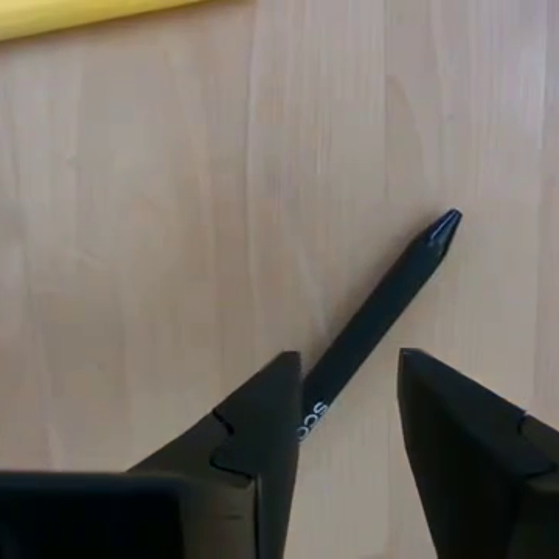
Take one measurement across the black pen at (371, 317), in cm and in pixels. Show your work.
Physical span ≈ 1.0 cm
Endpoints: (358, 307), (388, 330)
Apparent span = √((388 - 358)² + (330 - 307)²) = 38 px
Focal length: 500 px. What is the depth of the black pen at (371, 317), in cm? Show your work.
Distance from the camera = focal length · physical span / apparent span = 500 · 1.0 / 38 = 13.2 cm
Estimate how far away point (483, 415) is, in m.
0.073
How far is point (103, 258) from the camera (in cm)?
12.7
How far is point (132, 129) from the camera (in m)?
0.124
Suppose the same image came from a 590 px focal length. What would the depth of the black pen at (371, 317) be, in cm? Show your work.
Distance from the camera = focal length · physical span / apparent span = 590 · 1.0 / 38 = 15.5 cm
